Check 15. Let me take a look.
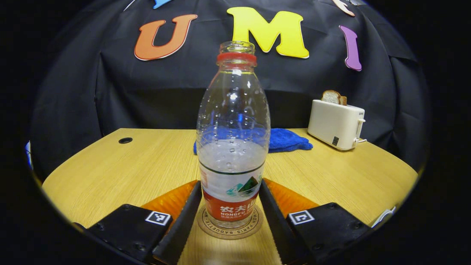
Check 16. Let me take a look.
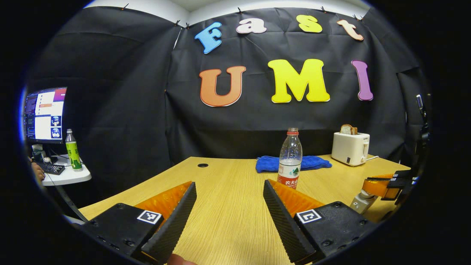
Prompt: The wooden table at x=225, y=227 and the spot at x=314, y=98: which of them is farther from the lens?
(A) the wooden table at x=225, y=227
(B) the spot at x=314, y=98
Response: B

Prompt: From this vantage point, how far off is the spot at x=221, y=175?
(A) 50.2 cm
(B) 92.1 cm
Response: A

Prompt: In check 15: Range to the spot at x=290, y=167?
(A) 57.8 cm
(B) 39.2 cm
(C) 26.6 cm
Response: C

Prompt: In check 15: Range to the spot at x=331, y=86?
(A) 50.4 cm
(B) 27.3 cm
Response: A

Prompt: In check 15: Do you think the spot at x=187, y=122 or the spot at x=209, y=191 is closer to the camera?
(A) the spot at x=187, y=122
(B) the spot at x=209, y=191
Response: B

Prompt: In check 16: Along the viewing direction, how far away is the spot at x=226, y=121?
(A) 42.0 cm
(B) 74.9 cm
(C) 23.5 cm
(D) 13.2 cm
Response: B

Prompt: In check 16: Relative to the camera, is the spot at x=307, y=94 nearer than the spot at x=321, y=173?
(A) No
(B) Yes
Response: A

